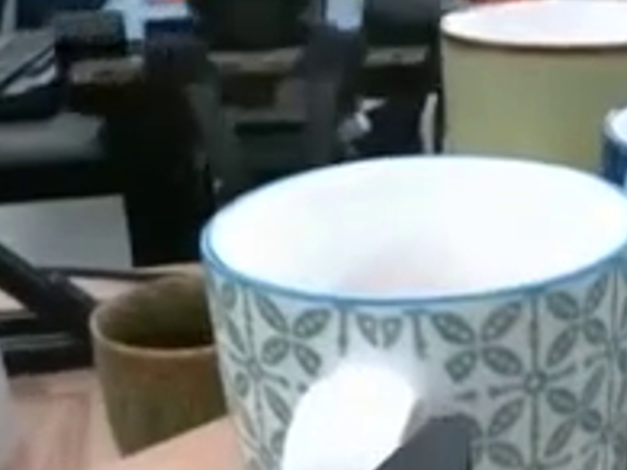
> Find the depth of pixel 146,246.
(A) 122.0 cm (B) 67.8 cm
(A) 122.0 cm
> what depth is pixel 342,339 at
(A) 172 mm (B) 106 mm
(A) 172 mm
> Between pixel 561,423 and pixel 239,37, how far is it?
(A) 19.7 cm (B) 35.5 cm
(B) 35.5 cm
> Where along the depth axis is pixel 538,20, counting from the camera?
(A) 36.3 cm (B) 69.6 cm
(A) 36.3 cm
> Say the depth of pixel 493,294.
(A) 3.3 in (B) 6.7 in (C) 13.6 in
(B) 6.7 in
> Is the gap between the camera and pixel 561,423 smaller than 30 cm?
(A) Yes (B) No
(A) Yes
